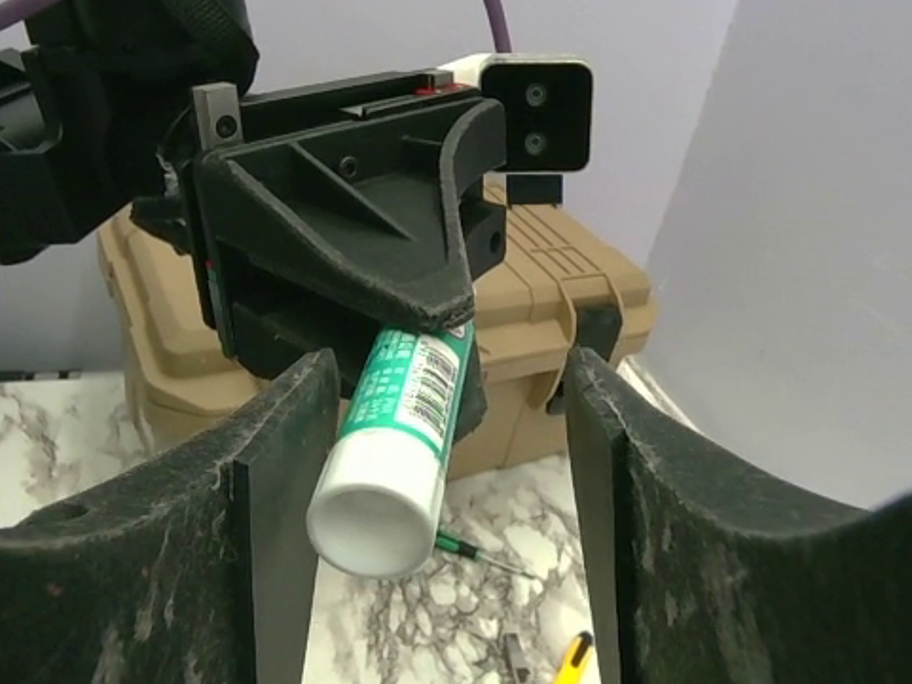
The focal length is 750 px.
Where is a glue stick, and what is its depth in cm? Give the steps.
Pixel: (374, 506)
Endpoints: (339, 435), (447, 456)
Size in pixels = √((447 - 339)² + (456 - 435)²) = 110 px
Physical size ≈ 1.7 cm
Depth = focal length × physical size / size in pixels = 750 × 1.7 / 110 = 11.6 cm
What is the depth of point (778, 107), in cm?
77.0
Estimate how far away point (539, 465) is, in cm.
74.9
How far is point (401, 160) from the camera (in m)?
0.217
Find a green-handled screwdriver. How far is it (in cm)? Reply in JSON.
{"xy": [459, 544], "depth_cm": 63.3}
